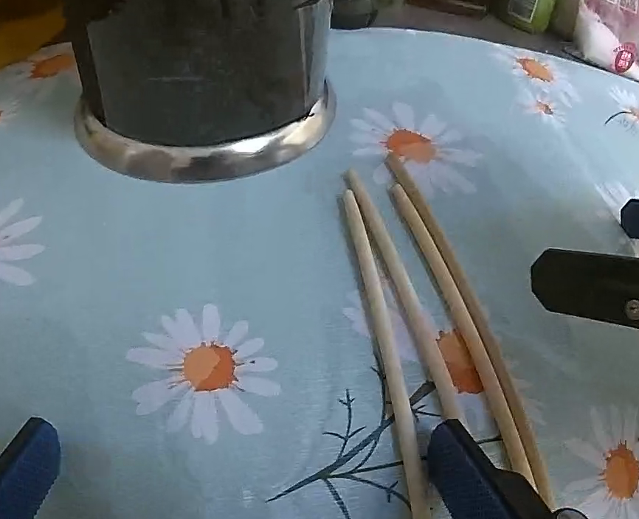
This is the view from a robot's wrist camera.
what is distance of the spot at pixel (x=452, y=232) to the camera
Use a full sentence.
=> The depth at the spot at pixel (x=452, y=232) is 16.6 centimeters.
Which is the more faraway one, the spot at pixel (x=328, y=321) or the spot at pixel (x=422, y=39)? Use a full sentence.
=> Comparing the spot at pixel (x=328, y=321) with the spot at pixel (x=422, y=39), the object at greater depth is the spot at pixel (x=422, y=39).
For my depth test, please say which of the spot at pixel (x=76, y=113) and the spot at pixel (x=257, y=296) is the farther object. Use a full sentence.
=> Between the spot at pixel (x=76, y=113) and the spot at pixel (x=257, y=296), the one lying at greater depth is the spot at pixel (x=76, y=113).
